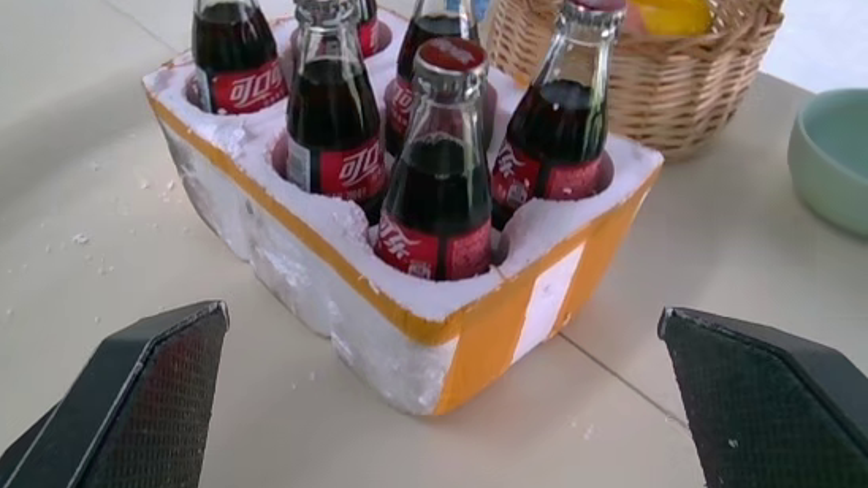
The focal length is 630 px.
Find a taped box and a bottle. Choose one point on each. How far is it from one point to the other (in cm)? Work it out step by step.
Taped box: pixel (430, 343), depth: about 25.9 cm
Bottle: pixel (436, 211), depth: about 25.3 cm
Offset across the image: about 5.4 cm
Depth offset = 25.9 - 25.3 = 0.6 cm
Total distance = sqrt(offset across the image^2 + depth offset^2) = sqrt(5.4^2 + 0.6^2) = 5.4 cm
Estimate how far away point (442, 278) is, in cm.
27.4
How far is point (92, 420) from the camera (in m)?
0.064
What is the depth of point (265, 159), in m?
0.322
